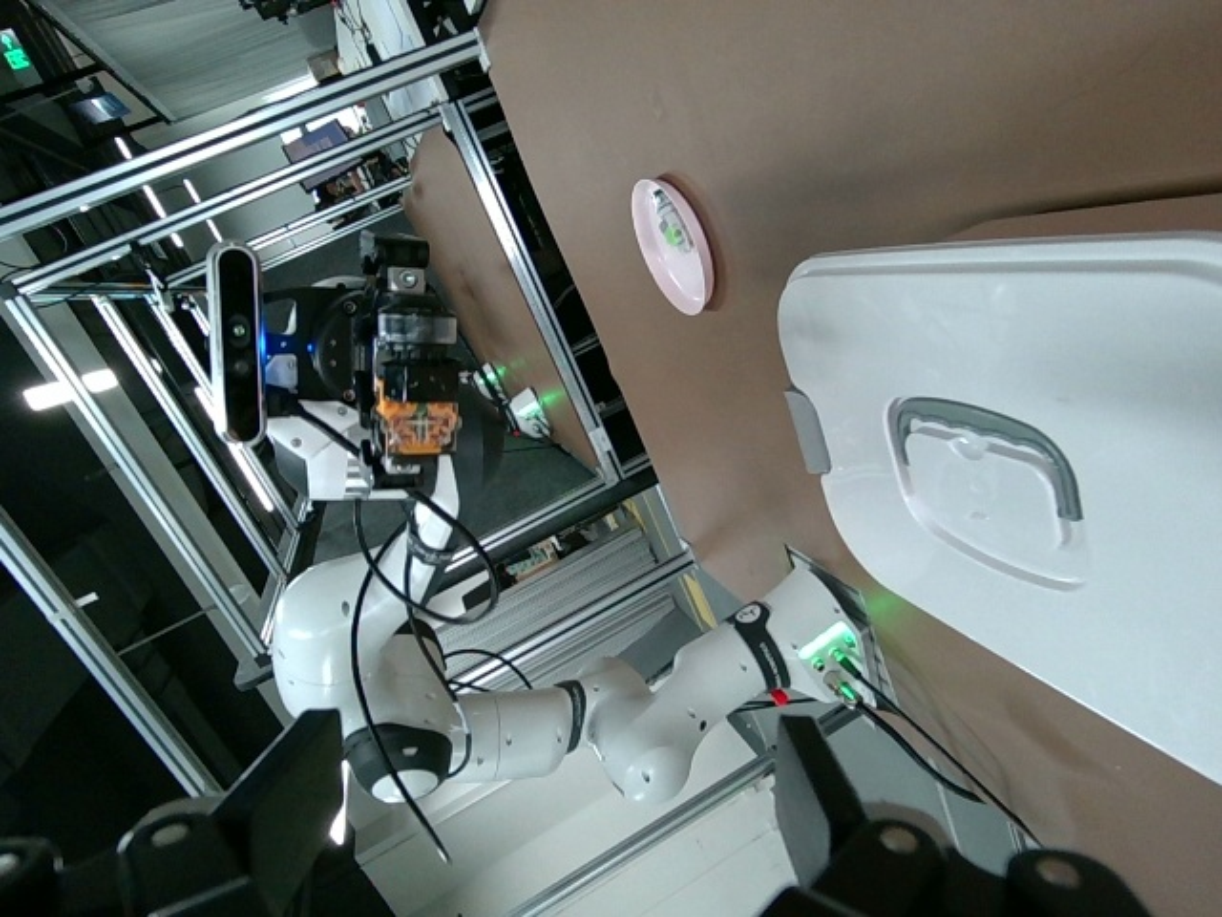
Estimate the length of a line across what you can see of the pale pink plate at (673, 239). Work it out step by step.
Physical size ≈ 17.9 cm
Edges: (648, 180), (699, 309)
Apparent size = sqrt((699 - 648)^2 + (309 - 180)^2) = 139 px
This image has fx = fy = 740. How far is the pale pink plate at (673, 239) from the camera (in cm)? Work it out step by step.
Distance from the camera = focal length * physical size / apparent size = 740 * 17.9 / 139 = 95.3 cm
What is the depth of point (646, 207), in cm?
99.5
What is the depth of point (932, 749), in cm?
99.0
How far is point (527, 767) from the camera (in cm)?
88.4
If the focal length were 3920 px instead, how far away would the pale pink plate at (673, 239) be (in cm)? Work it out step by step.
Distance from the camera = focal length * physical size / apparent size = 3920 * 17.9 / 139 = 504.8 cm
